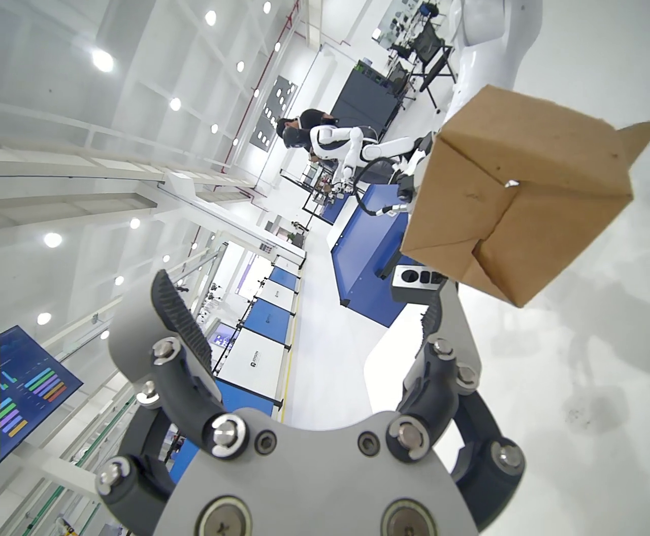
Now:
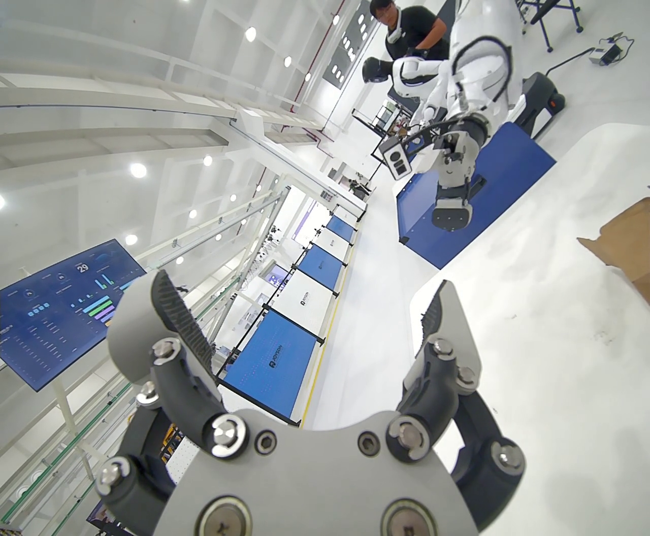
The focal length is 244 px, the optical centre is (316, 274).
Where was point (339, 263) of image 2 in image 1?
[287, 314]
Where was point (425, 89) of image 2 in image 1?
[341, 151]
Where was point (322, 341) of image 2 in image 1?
[280, 404]
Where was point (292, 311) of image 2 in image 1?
[243, 376]
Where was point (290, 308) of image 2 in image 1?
[240, 373]
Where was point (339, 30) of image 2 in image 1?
[261, 102]
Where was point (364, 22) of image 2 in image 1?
[282, 95]
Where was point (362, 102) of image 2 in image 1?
[288, 163]
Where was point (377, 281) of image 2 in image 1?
[327, 328]
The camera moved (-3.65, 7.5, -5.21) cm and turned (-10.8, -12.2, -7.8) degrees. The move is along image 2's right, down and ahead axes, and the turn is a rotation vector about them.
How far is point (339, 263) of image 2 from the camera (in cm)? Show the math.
Same point in image 1: (287, 314)
Lens distortion: small
Corrected for the turn = (287, 314) rotated by (10.8, 12.2, 7.8) degrees = (337, 267)
Parallax in y = 267 - 263 = 4 px, too small to triangulate
Depth ≈ 587.7 cm
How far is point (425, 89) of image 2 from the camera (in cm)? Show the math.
Same point in image 1: (341, 151)
Lens distortion: too large to triangulate
Depth ≈ 186.6 cm
